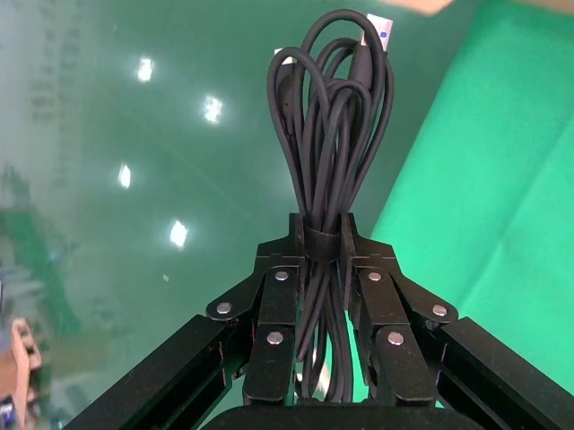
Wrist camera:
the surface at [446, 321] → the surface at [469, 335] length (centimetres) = 0.7
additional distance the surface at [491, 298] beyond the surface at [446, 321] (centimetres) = 24.2
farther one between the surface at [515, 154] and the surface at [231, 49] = surface at [231, 49]
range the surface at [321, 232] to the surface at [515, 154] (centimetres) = 24.8
